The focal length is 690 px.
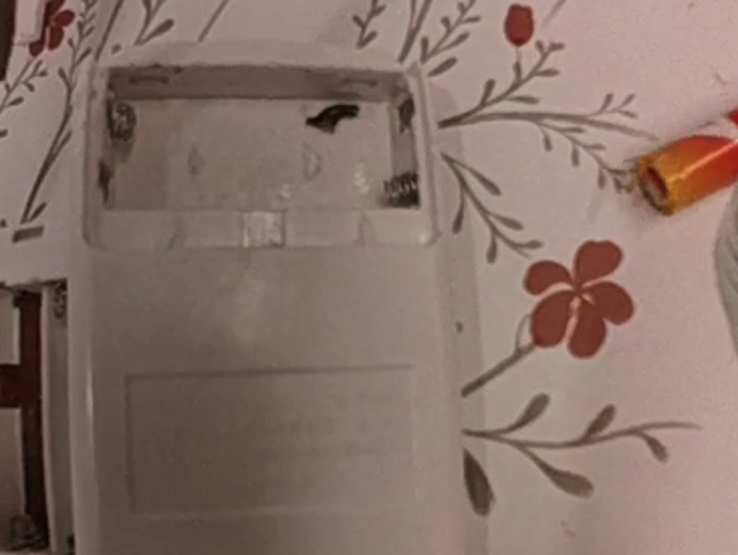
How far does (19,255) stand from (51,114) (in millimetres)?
41

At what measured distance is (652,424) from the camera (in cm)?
10.0

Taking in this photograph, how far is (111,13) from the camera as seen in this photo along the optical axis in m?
0.132

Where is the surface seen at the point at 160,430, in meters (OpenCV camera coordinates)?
(-0.026, 0.019, 0.081)

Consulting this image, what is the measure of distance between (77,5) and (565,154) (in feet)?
0.349

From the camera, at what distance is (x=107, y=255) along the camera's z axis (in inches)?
3.32

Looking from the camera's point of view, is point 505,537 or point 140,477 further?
point 505,537

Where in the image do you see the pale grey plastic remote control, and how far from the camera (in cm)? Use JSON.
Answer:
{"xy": [275, 487], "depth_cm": 8.3}

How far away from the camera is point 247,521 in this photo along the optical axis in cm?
8.1

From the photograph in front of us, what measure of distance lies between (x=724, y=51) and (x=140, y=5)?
11.3 centimetres

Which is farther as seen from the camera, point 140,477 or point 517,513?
point 517,513

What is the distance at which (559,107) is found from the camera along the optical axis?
0.110 metres

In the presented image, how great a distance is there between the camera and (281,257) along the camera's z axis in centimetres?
8.9

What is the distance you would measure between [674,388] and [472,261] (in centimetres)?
3.8

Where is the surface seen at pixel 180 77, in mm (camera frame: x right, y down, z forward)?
(-27, -29, 95)

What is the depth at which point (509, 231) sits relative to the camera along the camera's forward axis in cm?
10.9

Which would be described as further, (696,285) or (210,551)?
(696,285)

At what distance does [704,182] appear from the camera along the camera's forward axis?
0.098 meters
